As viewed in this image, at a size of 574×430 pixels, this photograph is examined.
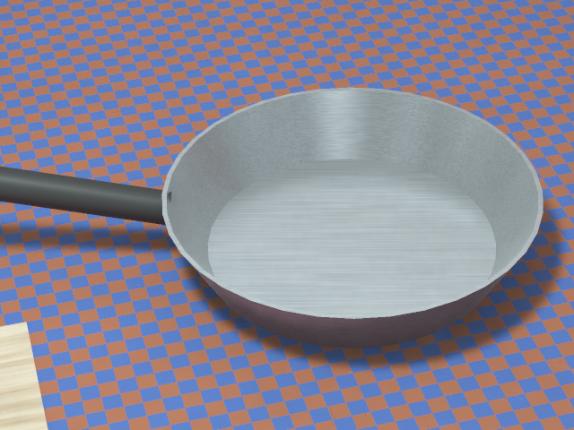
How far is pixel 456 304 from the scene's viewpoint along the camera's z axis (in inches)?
38.36

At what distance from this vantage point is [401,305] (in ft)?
3.364

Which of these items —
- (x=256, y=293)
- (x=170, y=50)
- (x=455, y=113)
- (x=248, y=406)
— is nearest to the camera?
(x=248, y=406)

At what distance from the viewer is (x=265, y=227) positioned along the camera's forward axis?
3.574ft

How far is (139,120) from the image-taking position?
3.925 feet

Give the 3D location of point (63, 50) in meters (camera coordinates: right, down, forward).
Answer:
(-0.171, -0.126, 1.273)

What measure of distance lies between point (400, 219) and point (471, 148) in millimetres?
71

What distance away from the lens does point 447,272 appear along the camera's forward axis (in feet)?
3.441

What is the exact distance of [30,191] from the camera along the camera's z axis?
1.041 m

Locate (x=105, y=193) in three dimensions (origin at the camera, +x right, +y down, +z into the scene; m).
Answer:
(-0.114, -0.014, 1.046)

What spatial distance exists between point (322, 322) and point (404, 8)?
420 millimetres

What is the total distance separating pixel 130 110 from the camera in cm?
120.7

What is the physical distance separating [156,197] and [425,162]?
197 millimetres

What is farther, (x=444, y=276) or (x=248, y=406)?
(x=444, y=276)

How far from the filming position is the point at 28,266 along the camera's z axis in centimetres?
106.8

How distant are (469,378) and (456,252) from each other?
0.370 feet
